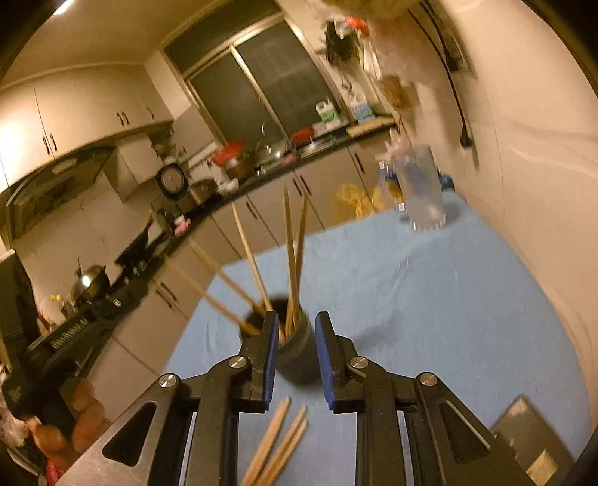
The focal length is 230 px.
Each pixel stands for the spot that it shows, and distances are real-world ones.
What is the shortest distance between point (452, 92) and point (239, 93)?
1.836 meters

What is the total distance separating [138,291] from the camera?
0.179 meters

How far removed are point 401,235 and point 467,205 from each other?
175 millimetres

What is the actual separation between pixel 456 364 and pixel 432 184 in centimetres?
29.7

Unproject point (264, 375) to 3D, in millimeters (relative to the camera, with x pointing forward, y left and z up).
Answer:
(75, 11, -42)

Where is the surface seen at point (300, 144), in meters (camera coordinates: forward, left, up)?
(1.717, -0.051, 0.934)

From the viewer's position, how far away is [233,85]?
1.556 meters

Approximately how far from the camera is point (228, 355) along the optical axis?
37.9 cm

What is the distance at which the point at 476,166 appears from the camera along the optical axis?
0.447 metres

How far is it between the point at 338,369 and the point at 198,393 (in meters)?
0.051

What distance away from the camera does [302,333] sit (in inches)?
9.27

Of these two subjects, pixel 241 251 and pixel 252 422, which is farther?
pixel 241 251

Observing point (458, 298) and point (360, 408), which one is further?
point (458, 298)

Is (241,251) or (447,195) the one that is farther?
(241,251)

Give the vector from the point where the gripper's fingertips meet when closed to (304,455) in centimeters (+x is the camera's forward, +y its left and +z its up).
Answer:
(5.8, -1.0, -18.4)

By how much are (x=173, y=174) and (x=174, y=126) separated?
593 mm

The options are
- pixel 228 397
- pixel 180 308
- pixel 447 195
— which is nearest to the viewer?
pixel 228 397

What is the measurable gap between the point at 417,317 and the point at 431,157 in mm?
269

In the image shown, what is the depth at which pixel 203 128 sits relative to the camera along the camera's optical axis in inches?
68.04

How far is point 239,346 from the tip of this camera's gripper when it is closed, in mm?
302

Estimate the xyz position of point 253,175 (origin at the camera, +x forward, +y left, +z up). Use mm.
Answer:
(1773, 327, 672)

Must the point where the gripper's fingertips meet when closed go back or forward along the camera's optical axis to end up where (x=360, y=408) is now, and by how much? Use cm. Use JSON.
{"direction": "back", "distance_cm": 6.5}

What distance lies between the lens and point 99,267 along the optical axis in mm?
941

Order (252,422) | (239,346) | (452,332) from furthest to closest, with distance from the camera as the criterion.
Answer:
(239,346), (252,422), (452,332)

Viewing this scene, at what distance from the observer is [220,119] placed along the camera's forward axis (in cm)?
176.0

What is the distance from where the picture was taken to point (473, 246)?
0.974 feet

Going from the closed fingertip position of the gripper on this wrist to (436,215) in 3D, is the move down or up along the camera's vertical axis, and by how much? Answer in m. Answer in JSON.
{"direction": "up", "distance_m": 0.117}
